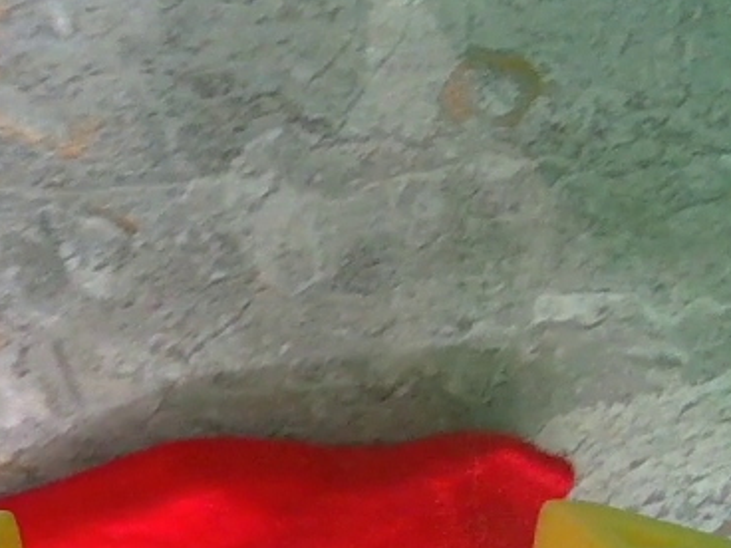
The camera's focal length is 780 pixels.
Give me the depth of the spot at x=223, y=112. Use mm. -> 109
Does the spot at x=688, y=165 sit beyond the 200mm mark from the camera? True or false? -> False.
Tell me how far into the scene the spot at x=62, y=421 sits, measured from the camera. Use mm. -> 119
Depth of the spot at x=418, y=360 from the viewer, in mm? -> 124
